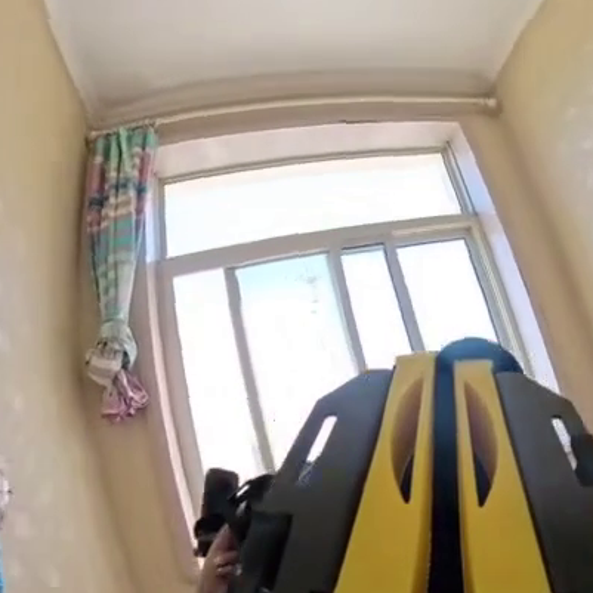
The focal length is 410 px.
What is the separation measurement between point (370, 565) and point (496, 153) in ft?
9.224

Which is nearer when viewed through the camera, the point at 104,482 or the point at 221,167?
the point at 104,482

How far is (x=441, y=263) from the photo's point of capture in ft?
7.788

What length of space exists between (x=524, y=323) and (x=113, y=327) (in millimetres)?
2090

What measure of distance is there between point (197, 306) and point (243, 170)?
0.920 metres

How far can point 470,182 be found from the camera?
8.091ft

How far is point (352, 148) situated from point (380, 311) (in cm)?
112.6

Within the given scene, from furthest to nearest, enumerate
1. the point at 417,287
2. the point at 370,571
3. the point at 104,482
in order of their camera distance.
the point at 417,287
the point at 104,482
the point at 370,571

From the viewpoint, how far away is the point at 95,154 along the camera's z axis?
2.222m

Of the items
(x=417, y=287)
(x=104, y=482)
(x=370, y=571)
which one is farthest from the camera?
(x=417, y=287)

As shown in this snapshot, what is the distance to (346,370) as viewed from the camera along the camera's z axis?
2070 millimetres

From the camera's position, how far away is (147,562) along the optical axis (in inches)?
61.66

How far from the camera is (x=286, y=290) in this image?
2.272 meters

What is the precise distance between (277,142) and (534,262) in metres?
1.678

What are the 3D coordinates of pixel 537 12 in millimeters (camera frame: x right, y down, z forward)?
(1235, -1770, 1896)

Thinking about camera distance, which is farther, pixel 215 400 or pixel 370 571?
pixel 215 400

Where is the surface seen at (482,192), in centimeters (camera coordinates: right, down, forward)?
(109.5, -66.9, 234.4)

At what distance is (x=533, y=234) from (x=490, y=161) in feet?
1.829

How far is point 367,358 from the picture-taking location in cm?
208.3

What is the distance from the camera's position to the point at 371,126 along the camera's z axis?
2463 mm

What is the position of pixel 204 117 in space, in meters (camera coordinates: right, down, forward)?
(-0.577, -1.027, 2.384)

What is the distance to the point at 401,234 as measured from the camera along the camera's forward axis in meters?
2.411
